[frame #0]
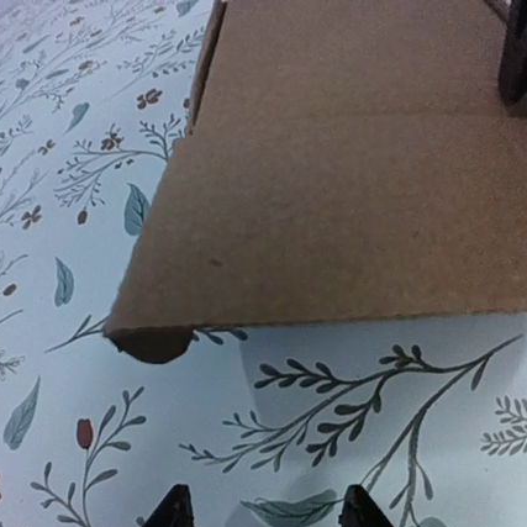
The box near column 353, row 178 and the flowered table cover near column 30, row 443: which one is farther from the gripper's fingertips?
flowered table cover
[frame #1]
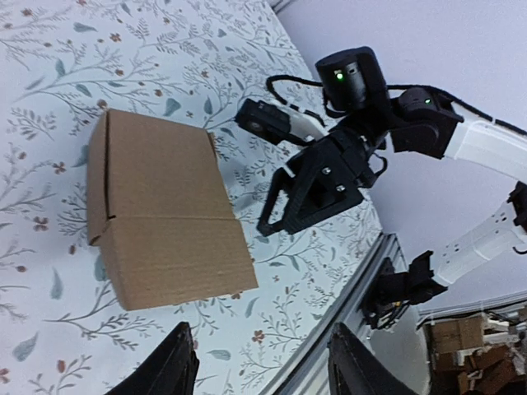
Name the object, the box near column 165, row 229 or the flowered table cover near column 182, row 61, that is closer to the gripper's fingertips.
box
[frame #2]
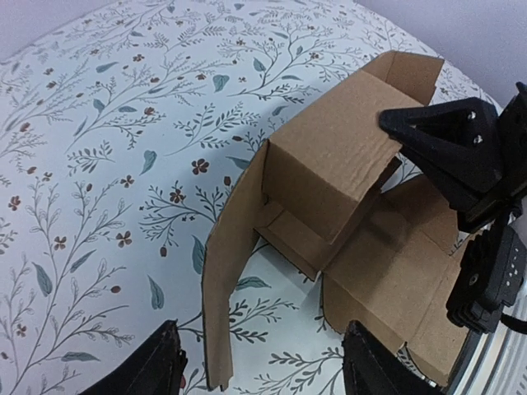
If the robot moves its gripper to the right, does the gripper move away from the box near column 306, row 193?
No.
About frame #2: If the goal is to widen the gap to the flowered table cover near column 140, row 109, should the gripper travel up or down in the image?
down
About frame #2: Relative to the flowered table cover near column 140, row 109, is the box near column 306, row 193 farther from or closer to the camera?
closer
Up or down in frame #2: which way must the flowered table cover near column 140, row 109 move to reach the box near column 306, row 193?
down
